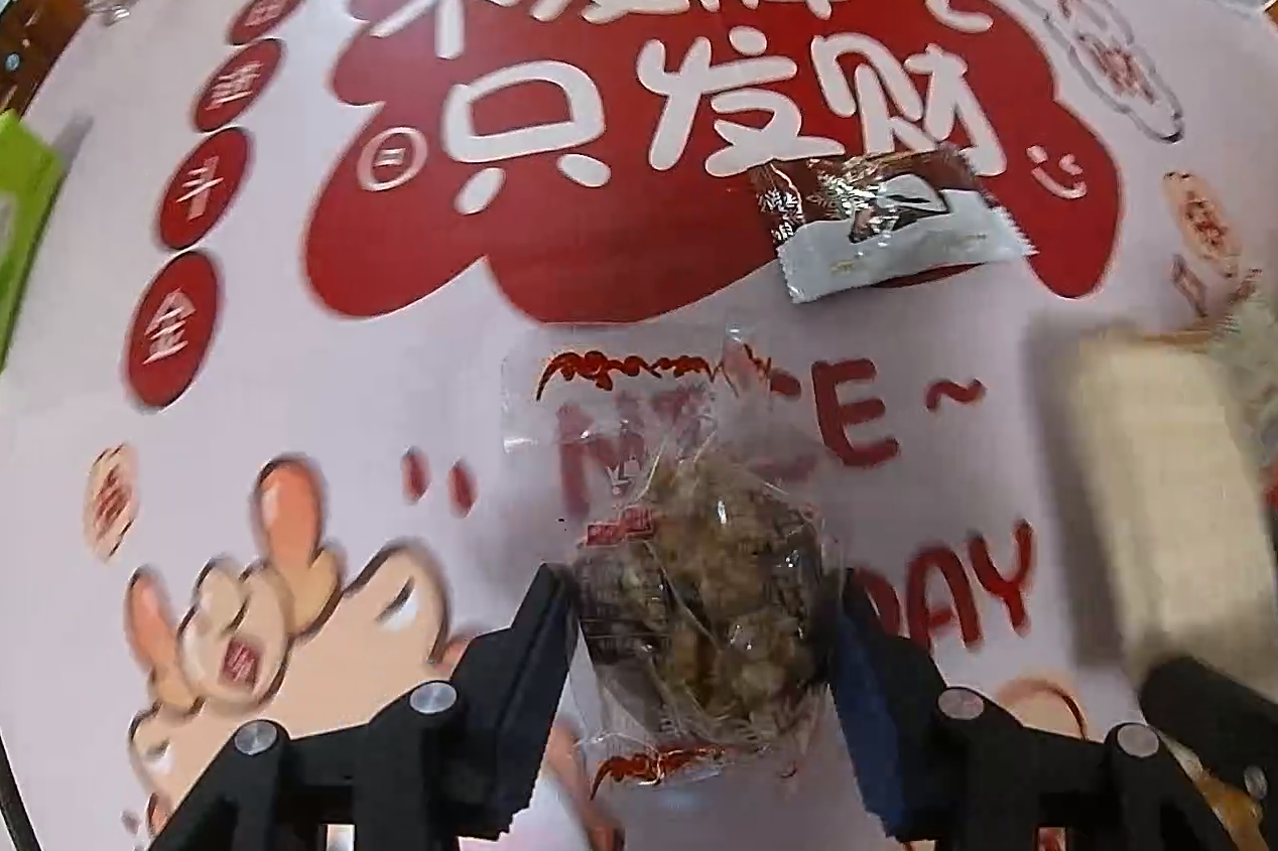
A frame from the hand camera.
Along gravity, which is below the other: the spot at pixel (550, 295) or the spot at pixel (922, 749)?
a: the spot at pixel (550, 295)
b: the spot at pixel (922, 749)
a
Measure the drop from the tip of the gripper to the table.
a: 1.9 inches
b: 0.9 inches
b
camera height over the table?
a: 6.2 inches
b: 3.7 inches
a
